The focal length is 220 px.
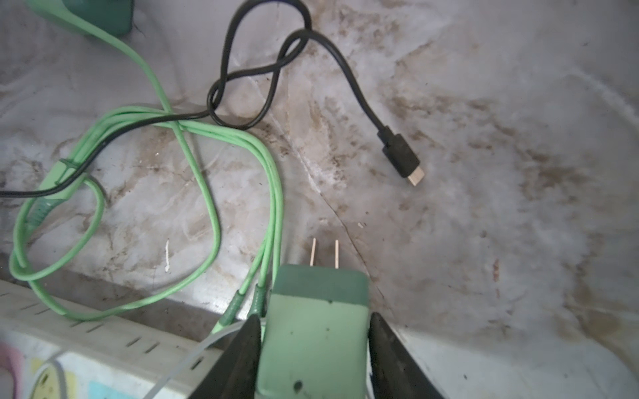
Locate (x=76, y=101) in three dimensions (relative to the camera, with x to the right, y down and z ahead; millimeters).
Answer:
(-163, -62, 152)

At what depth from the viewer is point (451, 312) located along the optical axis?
10.5cm

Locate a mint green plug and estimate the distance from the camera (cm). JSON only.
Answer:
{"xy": [313, 338], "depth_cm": 8.3}

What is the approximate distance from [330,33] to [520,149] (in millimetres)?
101

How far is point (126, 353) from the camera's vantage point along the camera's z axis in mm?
118

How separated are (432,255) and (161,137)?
165 millimetres

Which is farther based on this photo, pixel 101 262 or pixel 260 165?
pixel 101 262

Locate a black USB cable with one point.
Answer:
(400,155)

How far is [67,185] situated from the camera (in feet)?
0.45

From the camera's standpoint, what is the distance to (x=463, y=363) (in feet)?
0.34

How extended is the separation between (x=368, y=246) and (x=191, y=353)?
0.354ft

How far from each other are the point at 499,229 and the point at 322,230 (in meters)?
0.08

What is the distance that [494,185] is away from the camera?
10.0 centimetres

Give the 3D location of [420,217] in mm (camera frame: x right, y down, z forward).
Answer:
(51, 9, 107)

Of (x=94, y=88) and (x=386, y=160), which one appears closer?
(x=386, y=160)

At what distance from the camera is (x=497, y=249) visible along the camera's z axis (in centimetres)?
10.0

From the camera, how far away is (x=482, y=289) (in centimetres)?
10.2

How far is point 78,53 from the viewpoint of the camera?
151 mm
